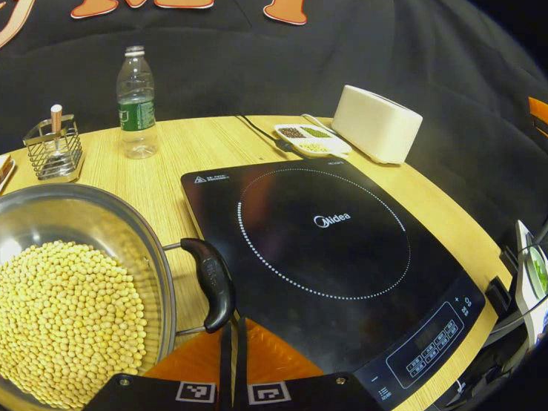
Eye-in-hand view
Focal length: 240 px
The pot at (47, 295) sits five inches from the camera.
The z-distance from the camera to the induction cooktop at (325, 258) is eight inches.
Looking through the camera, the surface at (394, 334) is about six inches away.
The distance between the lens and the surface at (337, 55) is twenty-five inches.
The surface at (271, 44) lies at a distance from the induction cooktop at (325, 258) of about twenty-six inches.
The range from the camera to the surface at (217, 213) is eight inches.
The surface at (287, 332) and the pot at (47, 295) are eight inches apart.
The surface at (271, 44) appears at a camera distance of twenty-one inches.
